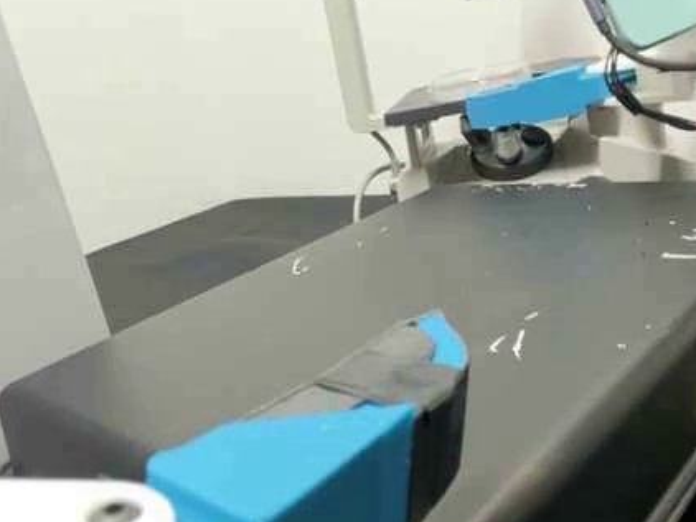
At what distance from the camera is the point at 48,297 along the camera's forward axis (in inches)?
15.72

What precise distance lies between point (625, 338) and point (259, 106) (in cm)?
103.4

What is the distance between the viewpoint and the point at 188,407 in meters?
0.287

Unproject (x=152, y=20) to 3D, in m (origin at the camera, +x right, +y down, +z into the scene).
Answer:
(-0.331, -0.408, 1.247)

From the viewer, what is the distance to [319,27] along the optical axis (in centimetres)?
111.1

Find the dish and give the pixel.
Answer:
(489, 74)

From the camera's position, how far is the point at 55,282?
1.325ft

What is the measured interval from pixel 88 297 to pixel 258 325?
12.0 cm

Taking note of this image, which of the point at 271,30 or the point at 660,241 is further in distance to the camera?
the point at 271,30

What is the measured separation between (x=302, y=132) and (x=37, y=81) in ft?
1.344

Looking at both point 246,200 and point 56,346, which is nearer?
point 56,346

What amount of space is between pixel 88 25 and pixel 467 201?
89.4 cm

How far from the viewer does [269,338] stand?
0.343 m

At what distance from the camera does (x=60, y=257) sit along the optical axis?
0.407 meters

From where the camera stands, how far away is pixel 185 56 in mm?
1290

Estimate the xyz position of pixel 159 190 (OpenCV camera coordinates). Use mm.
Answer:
(-327, -123, 1271)

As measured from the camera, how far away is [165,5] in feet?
4.143

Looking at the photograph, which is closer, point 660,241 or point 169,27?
point 660,241
